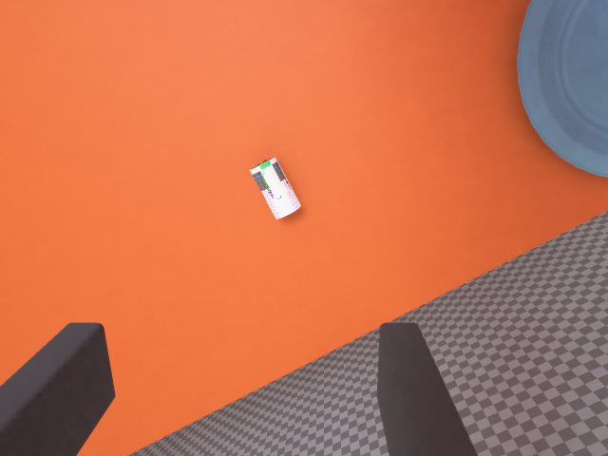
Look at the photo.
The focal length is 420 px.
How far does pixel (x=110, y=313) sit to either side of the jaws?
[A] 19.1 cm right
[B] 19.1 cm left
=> [B] 19.1 cm left
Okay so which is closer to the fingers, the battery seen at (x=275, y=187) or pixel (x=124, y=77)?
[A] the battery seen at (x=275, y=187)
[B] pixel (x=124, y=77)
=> [A] the battery seen at (x=275, y=187)
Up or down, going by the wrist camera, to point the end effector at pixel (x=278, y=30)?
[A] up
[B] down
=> [A] up
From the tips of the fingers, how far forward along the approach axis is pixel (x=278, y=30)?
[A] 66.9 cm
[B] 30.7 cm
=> [B] 30.7 cm
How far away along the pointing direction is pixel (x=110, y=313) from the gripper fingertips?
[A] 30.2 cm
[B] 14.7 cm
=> [A] 30.2 cm
